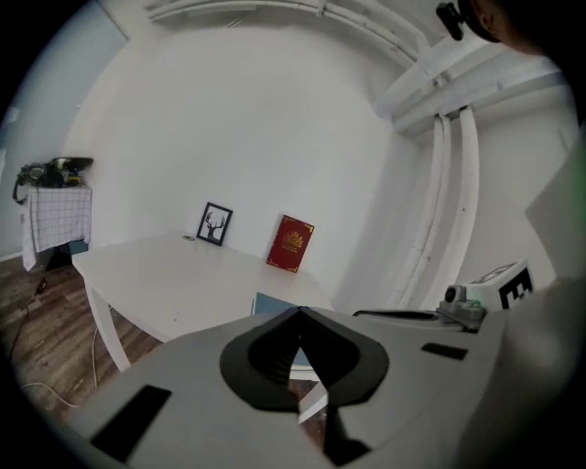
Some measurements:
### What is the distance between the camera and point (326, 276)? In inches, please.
about 32.0 in

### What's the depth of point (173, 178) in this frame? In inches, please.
about 24.0 in

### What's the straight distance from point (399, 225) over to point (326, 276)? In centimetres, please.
about 63.4 cm

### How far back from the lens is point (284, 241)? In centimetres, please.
about 70.5 cm

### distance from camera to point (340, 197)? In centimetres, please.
about 75.8 cm

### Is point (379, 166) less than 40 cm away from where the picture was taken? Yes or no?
no

